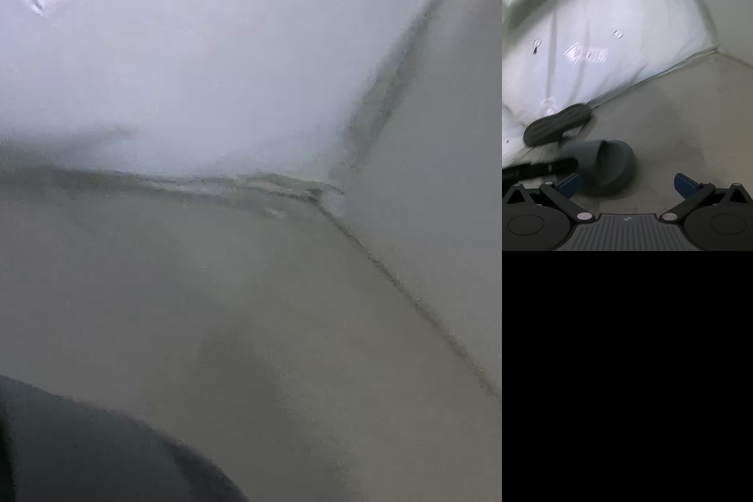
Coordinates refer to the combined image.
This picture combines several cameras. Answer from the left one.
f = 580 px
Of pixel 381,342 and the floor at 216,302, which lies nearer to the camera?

the floor at 216,302

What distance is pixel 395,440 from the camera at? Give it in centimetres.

32.0 cm

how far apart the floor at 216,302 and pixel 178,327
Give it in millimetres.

45 mm

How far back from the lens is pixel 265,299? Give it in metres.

0.370 m

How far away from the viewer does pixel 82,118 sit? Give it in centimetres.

44.9 cm

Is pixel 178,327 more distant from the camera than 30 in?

no

